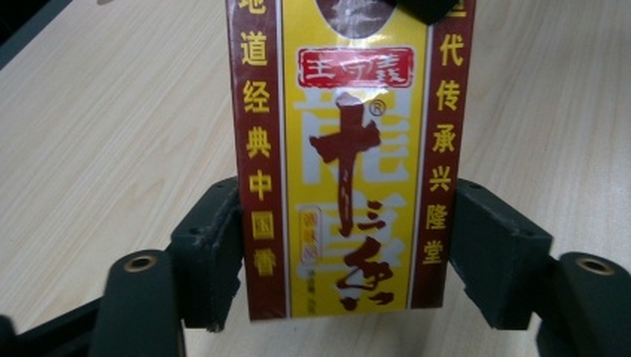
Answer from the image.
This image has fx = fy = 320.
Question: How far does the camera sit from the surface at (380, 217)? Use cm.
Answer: Around 8.1 cm

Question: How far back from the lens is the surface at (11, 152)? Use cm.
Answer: Around 28.6 cm

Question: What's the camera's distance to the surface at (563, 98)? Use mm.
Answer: Around 153 mm

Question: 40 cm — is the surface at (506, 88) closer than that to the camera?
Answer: Yep

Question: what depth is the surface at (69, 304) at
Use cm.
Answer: Around 18.6 cm

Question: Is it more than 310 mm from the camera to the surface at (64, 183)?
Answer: Nope

